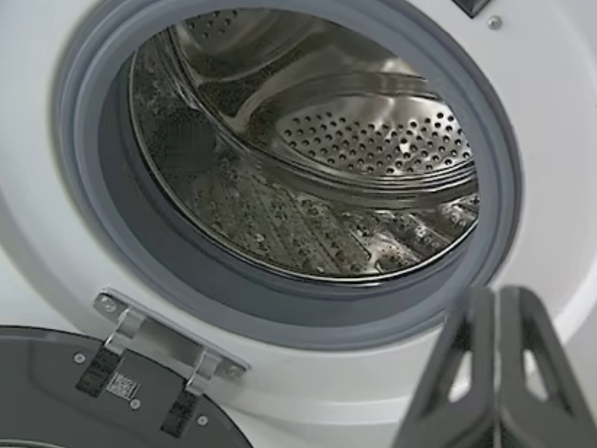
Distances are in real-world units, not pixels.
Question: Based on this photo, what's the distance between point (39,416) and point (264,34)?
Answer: 502 millimetres.

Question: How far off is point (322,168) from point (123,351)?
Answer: 422 millimetres.

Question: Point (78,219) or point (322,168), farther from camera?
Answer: Point (322,168).

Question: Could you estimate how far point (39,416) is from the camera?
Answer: 604 millimetres.

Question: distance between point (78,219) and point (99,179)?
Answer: 52 millimetres.

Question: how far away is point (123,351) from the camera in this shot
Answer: 655 millimetres.

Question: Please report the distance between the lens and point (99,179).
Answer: 595 millimetres.

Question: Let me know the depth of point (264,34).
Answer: 900 millimetres.

